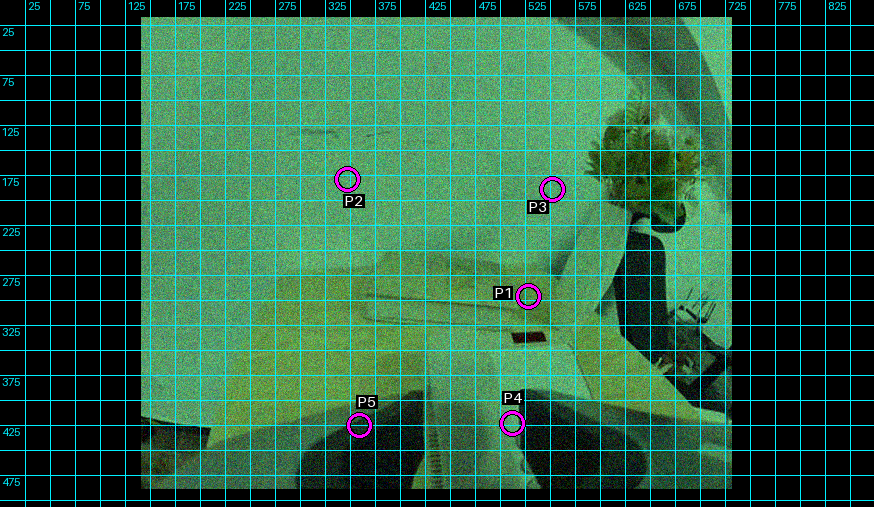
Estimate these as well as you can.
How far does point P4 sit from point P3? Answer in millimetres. They're about 509 mm apart.
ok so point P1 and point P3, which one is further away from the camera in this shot Point P3.
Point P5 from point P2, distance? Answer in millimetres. Roughly 391 mm in a straight line.
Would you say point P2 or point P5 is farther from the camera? Farther: point P2
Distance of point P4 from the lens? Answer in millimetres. I'd say 125 mm.
